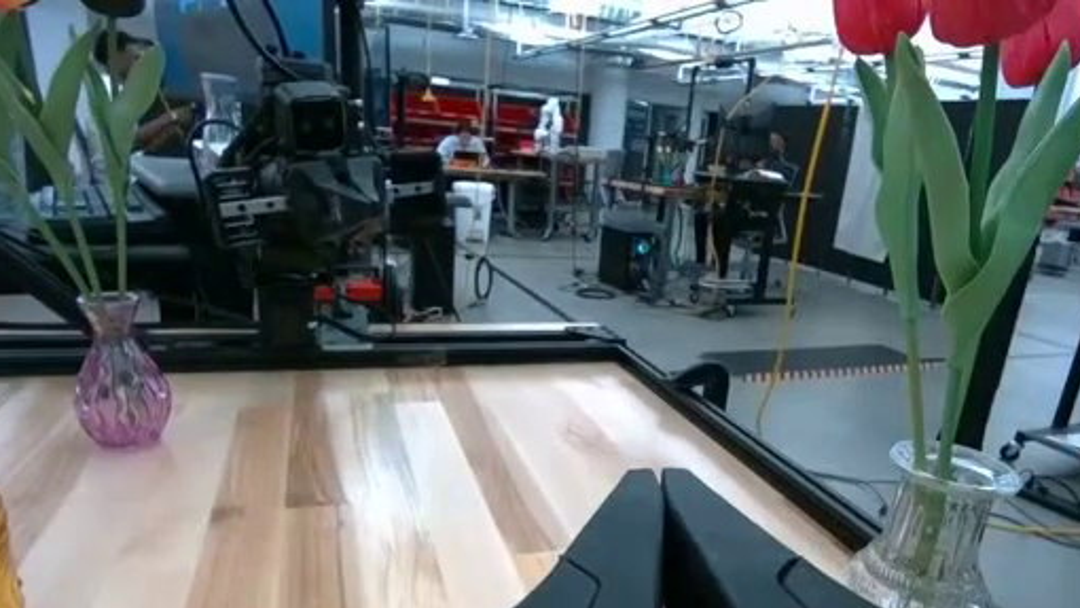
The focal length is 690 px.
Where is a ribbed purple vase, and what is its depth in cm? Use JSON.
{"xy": [121, 401], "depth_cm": 49.4}
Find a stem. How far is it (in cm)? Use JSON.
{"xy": [981, 147], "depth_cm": 20.8}
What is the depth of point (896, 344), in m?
4.653
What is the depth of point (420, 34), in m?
4.892
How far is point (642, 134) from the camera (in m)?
5.472
